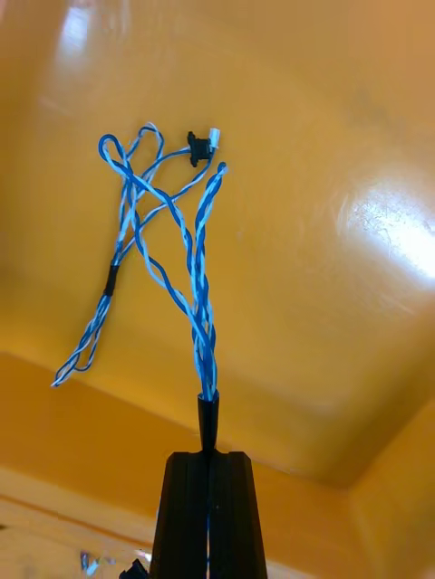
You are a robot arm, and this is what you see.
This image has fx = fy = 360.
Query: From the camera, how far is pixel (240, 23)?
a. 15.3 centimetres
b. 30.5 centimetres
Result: a. 15.3 centimetres
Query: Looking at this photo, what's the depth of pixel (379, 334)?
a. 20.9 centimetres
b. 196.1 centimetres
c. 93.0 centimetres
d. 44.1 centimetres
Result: a. 20.9 centimetres
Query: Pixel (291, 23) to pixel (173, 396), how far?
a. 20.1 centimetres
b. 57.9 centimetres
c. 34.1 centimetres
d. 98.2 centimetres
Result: a. 20.1 centimetres
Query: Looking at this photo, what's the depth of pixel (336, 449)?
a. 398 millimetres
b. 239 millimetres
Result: b. 239 millimetres
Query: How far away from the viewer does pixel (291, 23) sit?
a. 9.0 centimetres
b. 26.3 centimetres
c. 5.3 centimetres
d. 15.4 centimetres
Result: d. 15.4 centimetres
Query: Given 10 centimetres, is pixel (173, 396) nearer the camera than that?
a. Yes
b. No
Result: b. No
